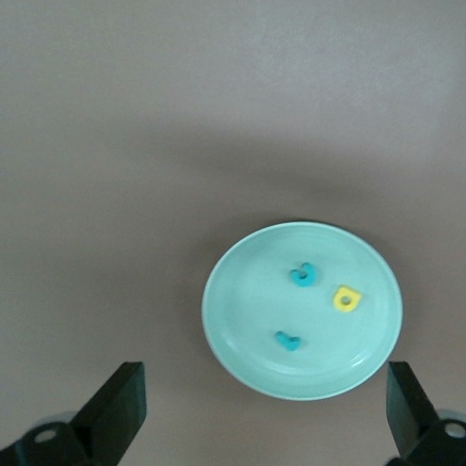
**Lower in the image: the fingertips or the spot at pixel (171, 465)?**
the spot at pixel (171, 465)

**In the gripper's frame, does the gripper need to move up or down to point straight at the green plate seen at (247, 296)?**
down

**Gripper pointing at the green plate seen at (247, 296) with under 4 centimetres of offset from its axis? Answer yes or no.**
no

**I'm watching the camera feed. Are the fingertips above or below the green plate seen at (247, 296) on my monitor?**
below

